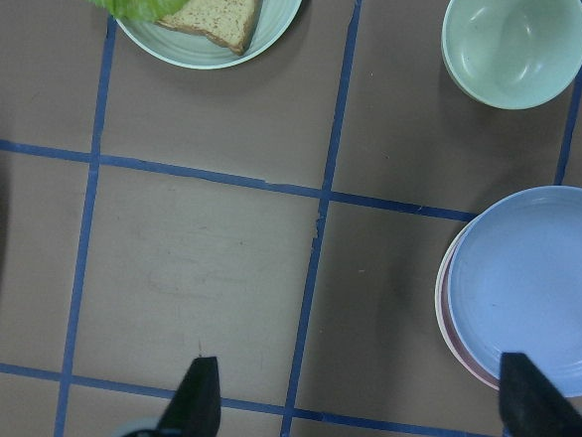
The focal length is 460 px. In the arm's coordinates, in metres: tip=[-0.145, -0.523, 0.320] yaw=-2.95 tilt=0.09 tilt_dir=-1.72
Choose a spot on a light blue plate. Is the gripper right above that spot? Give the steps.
Light blue plate: at (541, 278)
Spot straight below the gripper: (325, 246)
Error right in the picture: about 0.230 m
Error up in the picture: about -0.037 m
Picture right, in the arm's axes = (cos(yaw), sin(yaw)) = (cos(-2.95), sin(-2.95)) = (-0.982, -0.190)
Picture up, in the arm's axes = (-sin(yaw), cos(yaw)) = (0.190, -0.982)
Move = error right * picture right + error up * picture up = 0.230 * (-0.982, -0.190) + (-0.037) * (0.190, -0.982) = (-0.233, -0.007) m
Goal = tip + move = (-0.145, -0.523) + (-0.233, -0.007) = (-0.378, -0.530) m
Length of the move = sqrt((-0.233)^2 + (-0.007)^2) = 0.233 m
Lined up (within 0.02 m)? 0.233 >= 0.02, so no
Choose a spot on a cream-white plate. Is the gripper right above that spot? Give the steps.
Cream-white plate: at (184, 50)
Spot straight below the gripper: (325, 246)
Error right in the picture: about -0.139 m
Error up in the picture: about 0.203 m
Picture right, in the arm's axes = (cos(yaw), sin(yaw)) = (cos(-2.95), sin(-2.95)) = (-0.982, -0.190)
Picture up, in the arm's axes = (-sin(yaw), cos(yaw)) = (0.190, -0.982)
Move = error right * picture right + error up * picture up = -0.139 * (-0.982, -0.190) + 0.203 * (0.190, -0.982) = (0.175, -0.173) m
Goal = tip + move = (-0.145, -0.523) + (0.175, -0.173) = (0.030, -0.696) m
Length of the move = sqrt(0.175^2 + (-0.173)^2) = 0.246 m
Lined up (within 0.02 m)? 0.246 >= 0.02, so no
